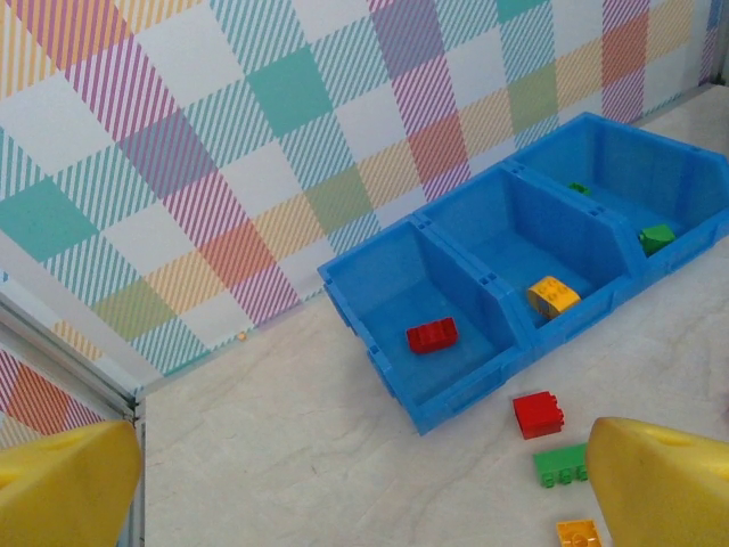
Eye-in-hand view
1. The surface at 490,349 is less than 40 centimeters from camera, true?
No
2. Compare the surface at 138,168 with the surface at 502,266: which one is closer to the camera?
The surface at 138,168
3. How far from the camera would you say the surface at 299,323 is? I need it in centimeters. Roughly is fine.
About 71 centimeters
4. How far does the surface at 54,337 lie from the point of view of this shot? I need it in centimeters. Roughly is fine.
About 63 centimeters
5. At what distance from the camera does the surface at 50,442 appear? I need it in centimeters. Roughly is fine.
About 8 centimeters
